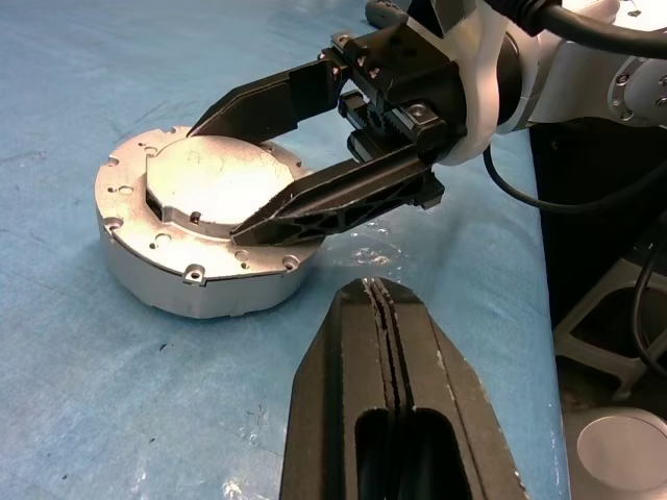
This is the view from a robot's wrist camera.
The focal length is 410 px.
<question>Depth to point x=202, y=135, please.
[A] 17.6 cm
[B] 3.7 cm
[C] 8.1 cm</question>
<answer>A</answer>
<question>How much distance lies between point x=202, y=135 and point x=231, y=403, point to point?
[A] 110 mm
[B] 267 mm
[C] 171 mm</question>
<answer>A</answer>
